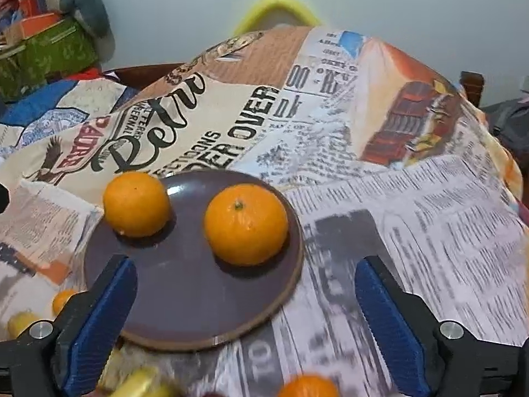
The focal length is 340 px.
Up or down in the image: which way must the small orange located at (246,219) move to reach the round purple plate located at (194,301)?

down

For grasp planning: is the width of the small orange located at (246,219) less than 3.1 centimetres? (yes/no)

No

